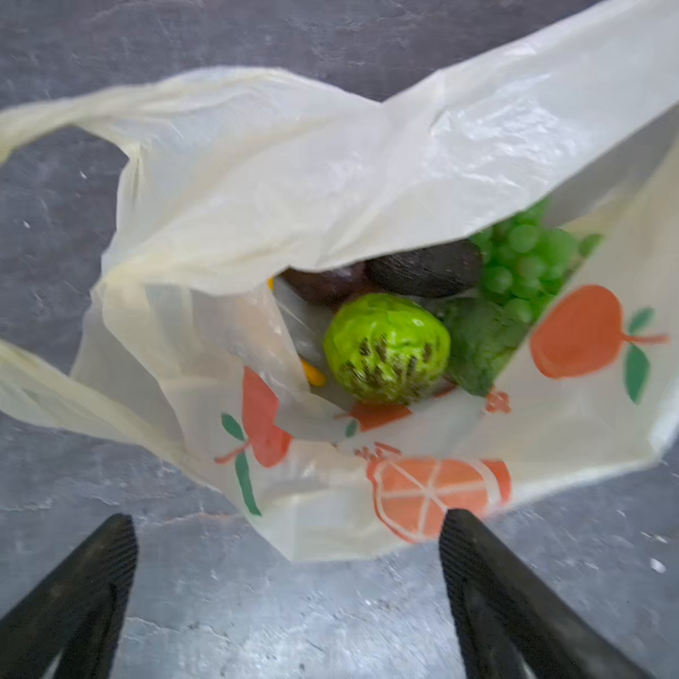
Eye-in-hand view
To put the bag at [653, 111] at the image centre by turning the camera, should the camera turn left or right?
Right

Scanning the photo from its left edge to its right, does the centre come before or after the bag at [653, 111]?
Before

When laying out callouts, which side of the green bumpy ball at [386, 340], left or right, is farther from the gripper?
Right

